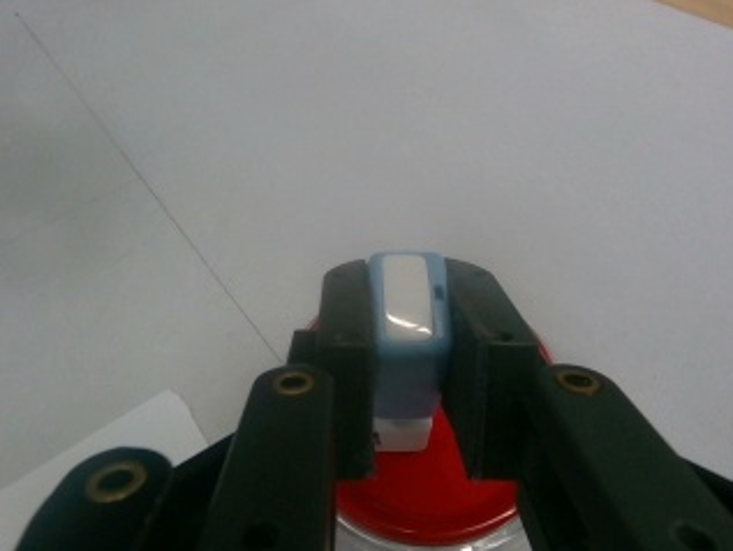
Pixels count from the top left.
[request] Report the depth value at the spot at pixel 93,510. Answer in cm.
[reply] About 5.1 cm.
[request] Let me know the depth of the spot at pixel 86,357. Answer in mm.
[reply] About 163 mm.
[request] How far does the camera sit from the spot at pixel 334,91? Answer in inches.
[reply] About 9.7 in.
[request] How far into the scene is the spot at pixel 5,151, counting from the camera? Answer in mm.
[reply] About 227 mm.
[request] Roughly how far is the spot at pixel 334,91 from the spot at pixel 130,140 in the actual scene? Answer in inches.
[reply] About 3.9 in.
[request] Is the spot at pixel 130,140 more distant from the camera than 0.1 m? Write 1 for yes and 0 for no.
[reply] 1
